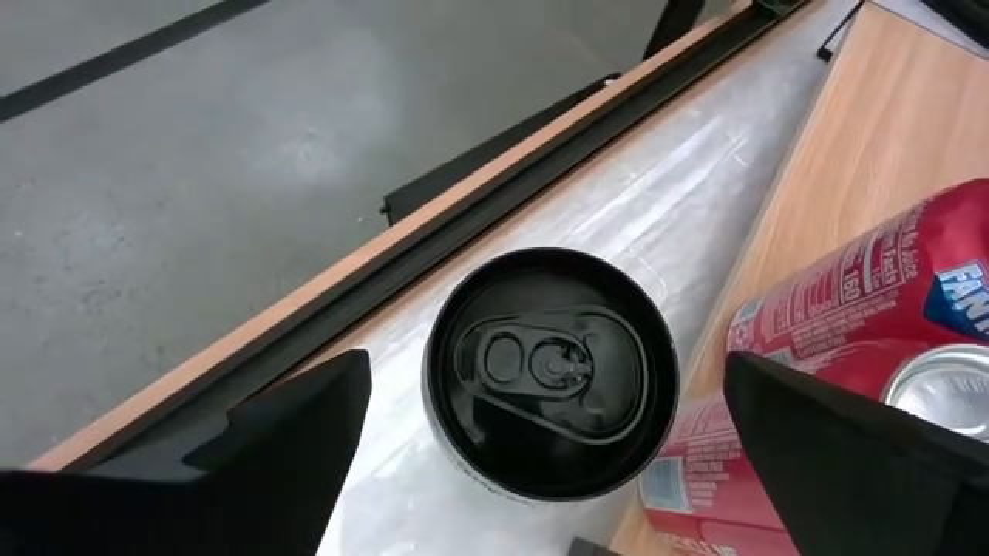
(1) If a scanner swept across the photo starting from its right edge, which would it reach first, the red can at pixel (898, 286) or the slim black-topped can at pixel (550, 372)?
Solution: the red can
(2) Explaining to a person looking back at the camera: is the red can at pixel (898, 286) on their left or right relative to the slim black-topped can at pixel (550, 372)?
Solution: left
